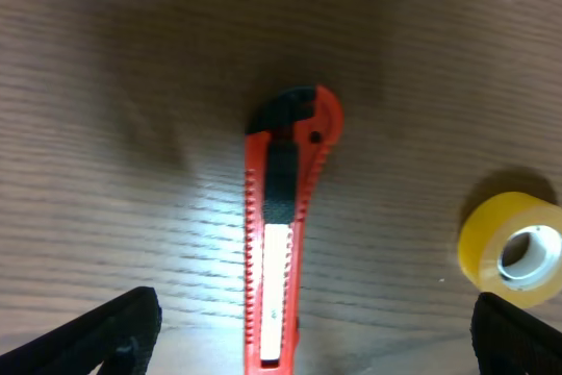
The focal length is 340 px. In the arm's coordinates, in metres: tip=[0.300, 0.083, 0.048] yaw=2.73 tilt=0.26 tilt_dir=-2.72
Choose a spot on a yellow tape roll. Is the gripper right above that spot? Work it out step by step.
Yellow tape roll: at (527, 281)
Where the gripper would land: (291, 237)
Error right in the picture ≈ 0.116 m
Error up in the picture ≈ -0.030 m
Picture right, in the arm's axes = (cos(yaw), sin(yaw)) = (cos(2.73), sin(2.73)) = (-0.916, 0.400)
Picture up, in the arm's axes = (-sin(yaw), cos(yaw)) = (-0.400, -0.916)
Move = error right · picture right + error up · picture up = 0.116 · (-0.916, 0.400) + (-0.030) · (-0.400, -0.916) = (-0.094, 0.074) m
Goal = tip + move = (0.300, 0.083) + (-0.094, 0.074) = (0.206, 0.157) m
Length of the move = √((-0.094)² + 0.074²) = 0.120 m
Lined up (within 0.02 m)? 0.120 ≥ 0.02, so no
